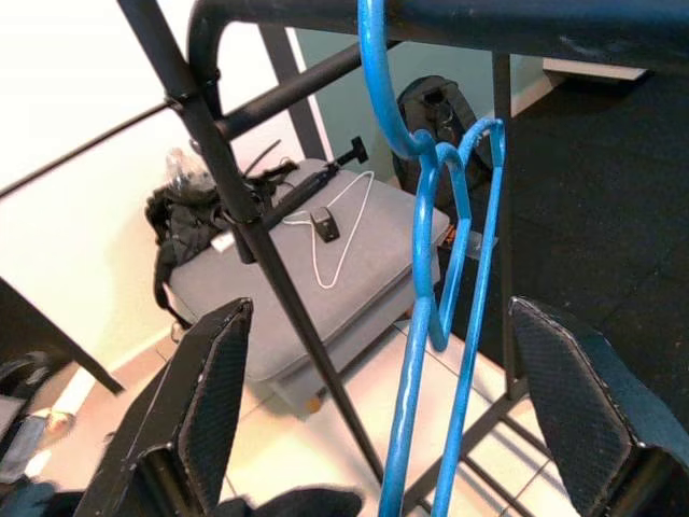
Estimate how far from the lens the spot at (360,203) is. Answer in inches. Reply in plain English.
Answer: It's roughly 40.8 inches from the lens.
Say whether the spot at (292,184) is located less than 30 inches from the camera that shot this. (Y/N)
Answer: N
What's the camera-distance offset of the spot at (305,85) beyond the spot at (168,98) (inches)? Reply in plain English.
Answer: 2.1 inches farther.
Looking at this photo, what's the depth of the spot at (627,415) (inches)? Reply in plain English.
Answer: 2.7 inches.
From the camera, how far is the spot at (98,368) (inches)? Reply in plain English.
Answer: 49.0 inches.
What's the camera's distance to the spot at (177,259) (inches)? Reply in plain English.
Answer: Its depth is about 41.5 inches.
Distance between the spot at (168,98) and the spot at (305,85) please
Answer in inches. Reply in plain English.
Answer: It comes to 3.7 inches.
